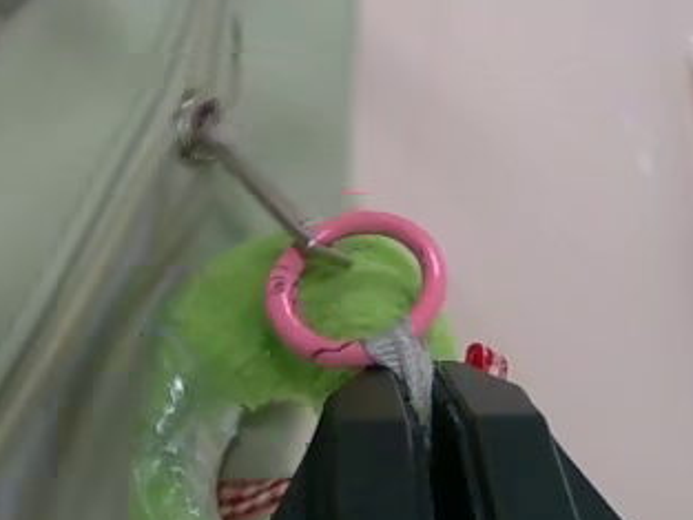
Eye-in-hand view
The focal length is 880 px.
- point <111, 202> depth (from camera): 12 centimeters
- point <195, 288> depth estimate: 11 centimeters
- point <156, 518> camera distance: 11 centimeters
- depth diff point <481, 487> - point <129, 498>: -4 centimeters
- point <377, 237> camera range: 11 centimeters
